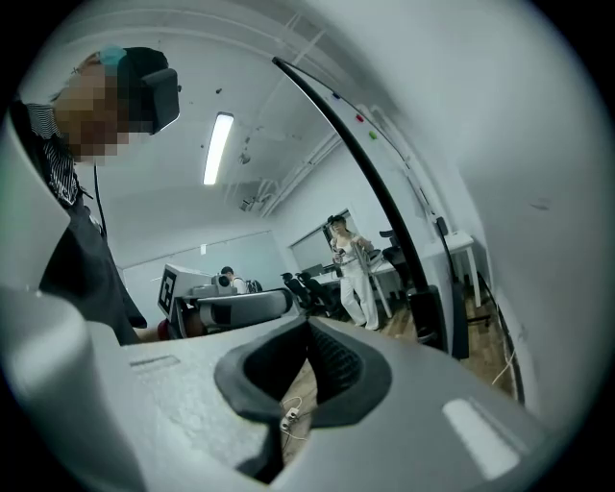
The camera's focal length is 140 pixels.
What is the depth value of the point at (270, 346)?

I'd estimate 0.071 meters.

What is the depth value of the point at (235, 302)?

I'd estimate 0.134 meters.

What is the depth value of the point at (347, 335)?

I'd estimate 0.078 meters.

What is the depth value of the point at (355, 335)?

I'd estimate 0.077 meters.

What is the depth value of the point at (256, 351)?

I'd estimate 0.061 meters.

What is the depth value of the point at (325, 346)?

I'd estimate 0.082 meters.

